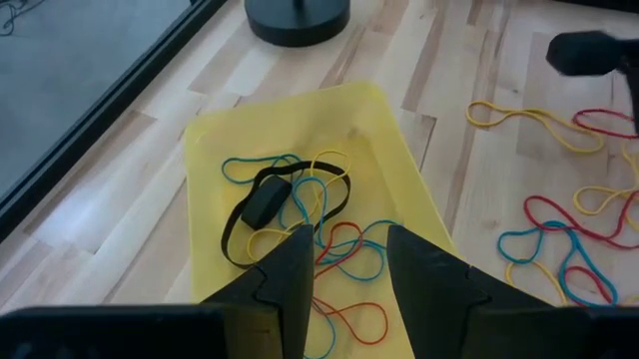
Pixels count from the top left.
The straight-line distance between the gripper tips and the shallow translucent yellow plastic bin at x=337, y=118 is 252 millimetres.
